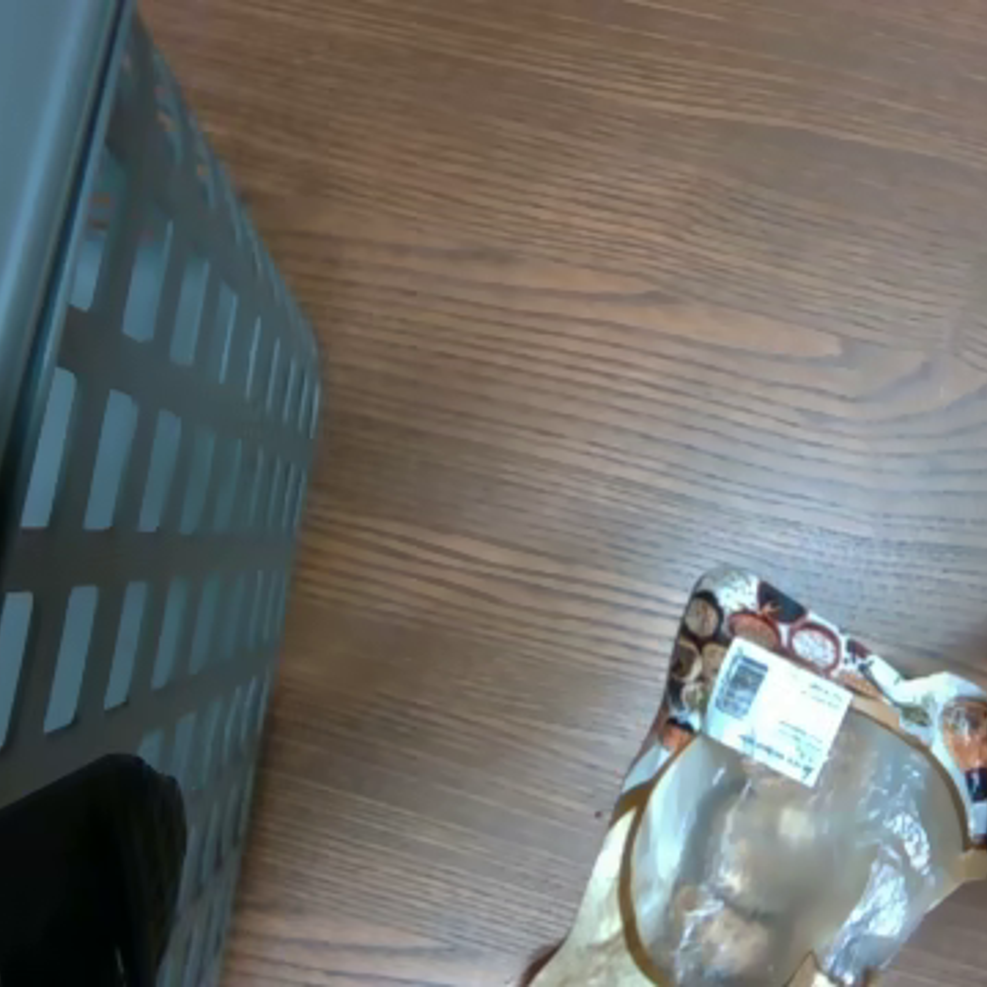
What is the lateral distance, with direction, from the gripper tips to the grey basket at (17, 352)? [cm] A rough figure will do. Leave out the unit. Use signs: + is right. -7
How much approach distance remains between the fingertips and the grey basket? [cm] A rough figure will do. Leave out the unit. 3
